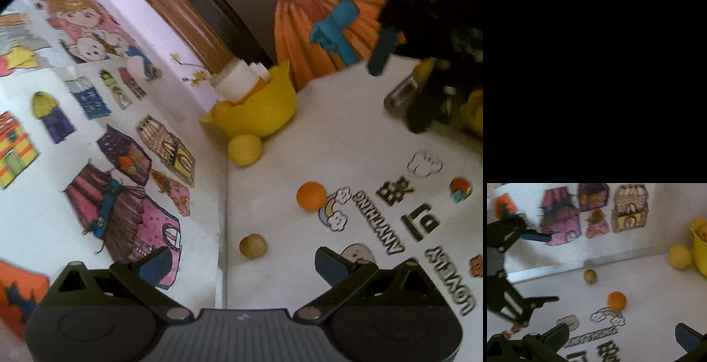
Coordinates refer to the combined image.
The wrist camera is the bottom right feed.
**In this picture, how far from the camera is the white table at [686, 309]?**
about 26.6 cm

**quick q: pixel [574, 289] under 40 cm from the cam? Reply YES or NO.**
YES

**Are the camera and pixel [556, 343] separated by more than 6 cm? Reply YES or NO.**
YES

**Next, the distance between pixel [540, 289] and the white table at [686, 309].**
about 29.3 cm

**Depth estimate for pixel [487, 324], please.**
about 26.6 cm

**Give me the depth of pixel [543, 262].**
about 32.8 cm

